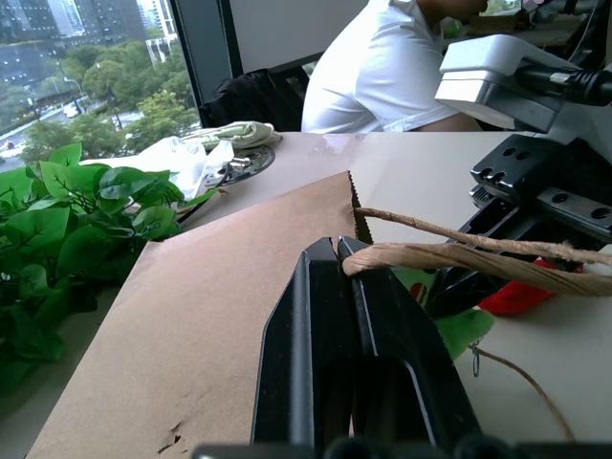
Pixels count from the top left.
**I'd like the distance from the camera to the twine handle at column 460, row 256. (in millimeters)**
73 millimeters

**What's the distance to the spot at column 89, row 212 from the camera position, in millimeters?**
376 millimeters

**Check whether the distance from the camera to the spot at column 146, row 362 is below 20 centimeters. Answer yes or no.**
yes

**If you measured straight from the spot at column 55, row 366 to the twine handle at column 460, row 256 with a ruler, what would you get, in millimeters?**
351 millimeters

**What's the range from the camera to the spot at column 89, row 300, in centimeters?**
36.8 centimeters

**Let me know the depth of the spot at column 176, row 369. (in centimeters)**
14.1 centimeters

